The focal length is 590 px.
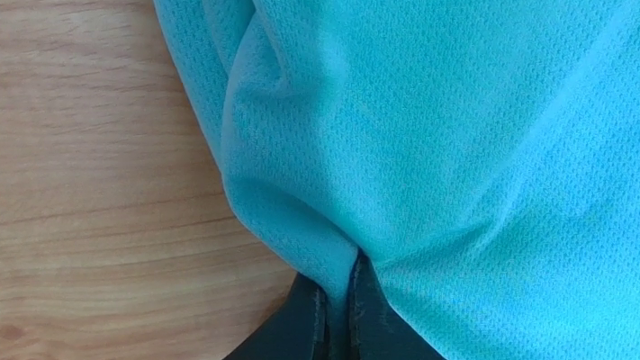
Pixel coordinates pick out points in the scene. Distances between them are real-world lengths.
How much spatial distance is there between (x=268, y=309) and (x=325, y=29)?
0.260ft

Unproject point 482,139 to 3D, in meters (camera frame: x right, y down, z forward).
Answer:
(0.037, -0.009, 0.133)

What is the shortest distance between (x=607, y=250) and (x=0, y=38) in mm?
148

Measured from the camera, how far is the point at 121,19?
120 mm

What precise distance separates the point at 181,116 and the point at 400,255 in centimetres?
6.0

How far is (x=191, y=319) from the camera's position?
156 millimetres

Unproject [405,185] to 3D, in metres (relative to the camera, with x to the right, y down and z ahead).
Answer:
(0.019, 0.001, 0.132)

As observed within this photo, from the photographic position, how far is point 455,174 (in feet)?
0.44

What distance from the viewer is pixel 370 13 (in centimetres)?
11.8

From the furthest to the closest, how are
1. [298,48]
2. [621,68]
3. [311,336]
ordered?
1. [621,68]
2. [298,48]
3. [311,336]

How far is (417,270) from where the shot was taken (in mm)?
143

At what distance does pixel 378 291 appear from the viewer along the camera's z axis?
118 mm

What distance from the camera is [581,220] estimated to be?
0.473ft

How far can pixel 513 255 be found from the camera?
145 millimetres

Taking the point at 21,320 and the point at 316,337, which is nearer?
the point at 316,337

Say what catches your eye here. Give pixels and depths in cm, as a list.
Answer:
- mint-green t-shirt [569, 136]: 13.8 cm

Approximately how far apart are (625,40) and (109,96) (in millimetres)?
115

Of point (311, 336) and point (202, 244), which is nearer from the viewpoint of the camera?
point (311, 336)
